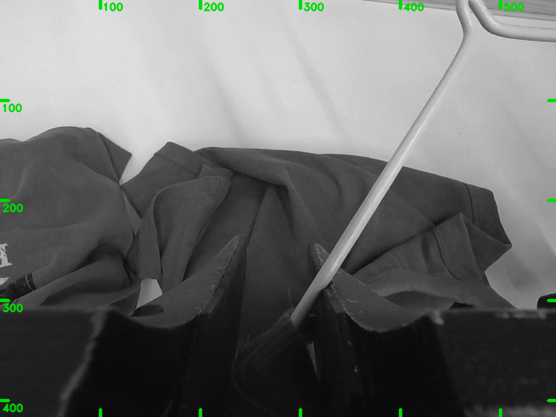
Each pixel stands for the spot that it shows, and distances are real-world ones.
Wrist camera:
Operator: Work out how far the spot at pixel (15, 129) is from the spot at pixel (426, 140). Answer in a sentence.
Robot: They're about 41.8 centimetres apart.
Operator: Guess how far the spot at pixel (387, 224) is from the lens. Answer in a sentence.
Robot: It's 28.7 centimetres away.
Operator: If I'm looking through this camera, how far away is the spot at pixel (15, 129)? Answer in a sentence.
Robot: Its depth is about 34.9 centimetres.
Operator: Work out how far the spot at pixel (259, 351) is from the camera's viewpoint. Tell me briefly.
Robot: Looks like 10.7 centimetres.
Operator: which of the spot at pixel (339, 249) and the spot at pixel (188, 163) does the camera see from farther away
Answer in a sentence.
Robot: I'd go with the spot at pixel (188, 163).
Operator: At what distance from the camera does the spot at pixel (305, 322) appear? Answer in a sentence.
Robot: It's 10.8 centimetres away.
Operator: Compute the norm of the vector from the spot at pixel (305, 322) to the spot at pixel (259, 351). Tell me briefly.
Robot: Estimated: 1.8 centimetres.
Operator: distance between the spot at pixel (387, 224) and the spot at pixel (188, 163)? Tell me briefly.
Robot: Around 18.6 centimetres.
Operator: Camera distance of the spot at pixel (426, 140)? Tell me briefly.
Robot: Approximately 32.5 centimetres.
